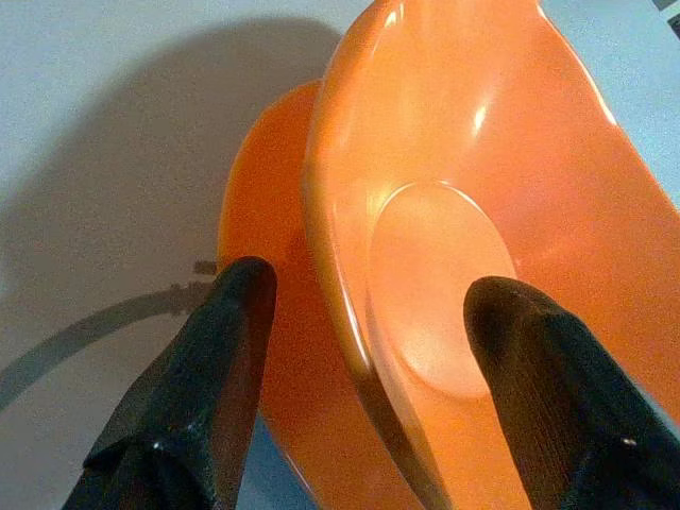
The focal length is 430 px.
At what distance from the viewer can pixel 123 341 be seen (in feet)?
0.352

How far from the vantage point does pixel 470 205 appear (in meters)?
0.192

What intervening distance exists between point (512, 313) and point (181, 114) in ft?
0.362

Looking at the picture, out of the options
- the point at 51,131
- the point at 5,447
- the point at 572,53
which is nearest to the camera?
the point at 5,447

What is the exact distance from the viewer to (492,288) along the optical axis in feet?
0.311

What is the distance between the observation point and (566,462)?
64 mm

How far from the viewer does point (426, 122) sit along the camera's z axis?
0.162 metres

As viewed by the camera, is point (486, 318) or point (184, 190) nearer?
point (486, 318)

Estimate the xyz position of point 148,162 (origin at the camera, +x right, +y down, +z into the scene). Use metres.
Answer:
(-0.056, -0.028, 0.122)

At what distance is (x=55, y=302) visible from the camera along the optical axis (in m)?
0.102

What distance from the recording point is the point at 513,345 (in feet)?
0.271

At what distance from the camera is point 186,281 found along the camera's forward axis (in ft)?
0.388

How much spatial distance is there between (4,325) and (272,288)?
0.060 m

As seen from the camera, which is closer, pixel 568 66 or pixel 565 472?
pixel 565 472

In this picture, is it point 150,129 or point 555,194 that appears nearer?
point 150,129

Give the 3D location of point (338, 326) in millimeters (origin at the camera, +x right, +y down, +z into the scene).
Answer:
(-1, 12, 77)

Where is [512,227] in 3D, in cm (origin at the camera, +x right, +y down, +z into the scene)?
(7.7, -1.4, 19.8)

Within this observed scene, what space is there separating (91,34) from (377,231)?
0.351 feet

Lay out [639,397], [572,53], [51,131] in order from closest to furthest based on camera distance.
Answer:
[639,397], [51,131], [572,53]

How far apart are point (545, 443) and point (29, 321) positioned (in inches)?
4.33

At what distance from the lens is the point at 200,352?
66 millimetres

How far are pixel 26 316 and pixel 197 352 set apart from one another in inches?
2.35

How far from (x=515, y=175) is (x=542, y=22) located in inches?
2.37
